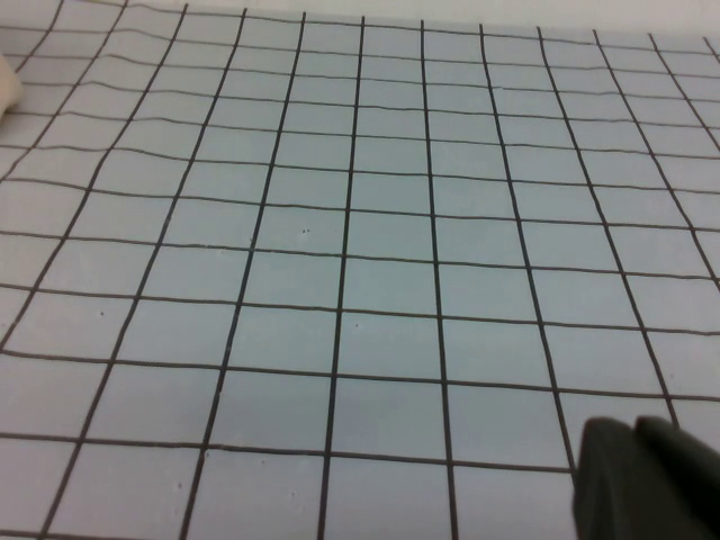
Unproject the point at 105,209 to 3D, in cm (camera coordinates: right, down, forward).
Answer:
(-13.8, -4.1, 37.5)

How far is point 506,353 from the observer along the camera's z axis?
32.4 centimetres

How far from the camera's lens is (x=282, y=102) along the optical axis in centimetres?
46.2

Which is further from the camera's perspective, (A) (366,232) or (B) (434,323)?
(A) (366,232)

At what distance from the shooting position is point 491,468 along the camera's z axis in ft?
0.922

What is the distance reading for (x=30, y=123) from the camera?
0.425m

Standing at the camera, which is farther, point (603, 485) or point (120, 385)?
point (120, 385)

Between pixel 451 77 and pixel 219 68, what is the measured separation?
16.7cm

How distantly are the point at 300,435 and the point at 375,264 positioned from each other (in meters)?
0.110

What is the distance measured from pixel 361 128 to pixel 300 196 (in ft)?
0.265

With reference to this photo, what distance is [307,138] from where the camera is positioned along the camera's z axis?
1.430 feet

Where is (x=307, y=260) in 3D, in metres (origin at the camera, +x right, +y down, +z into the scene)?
(-0.027, -0.013, 0.359)

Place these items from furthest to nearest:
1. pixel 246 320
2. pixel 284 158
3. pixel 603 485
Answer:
1. pixel 284 158
2. pixel 246 320
3. pixel 603 485

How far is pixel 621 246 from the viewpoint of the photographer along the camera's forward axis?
1.259 feet

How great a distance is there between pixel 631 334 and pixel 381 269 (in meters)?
0.128

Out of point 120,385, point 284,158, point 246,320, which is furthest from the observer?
point 284,158

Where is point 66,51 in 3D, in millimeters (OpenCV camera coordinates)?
(-206, -166, 488)

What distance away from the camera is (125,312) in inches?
12.82

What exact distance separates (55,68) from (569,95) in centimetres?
36.1

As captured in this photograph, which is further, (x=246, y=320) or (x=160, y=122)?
(x=160, y=122)

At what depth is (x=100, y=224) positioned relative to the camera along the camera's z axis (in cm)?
36.6

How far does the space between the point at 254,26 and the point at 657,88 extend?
308 millimetres

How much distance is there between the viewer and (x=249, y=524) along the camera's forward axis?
10.14 inches
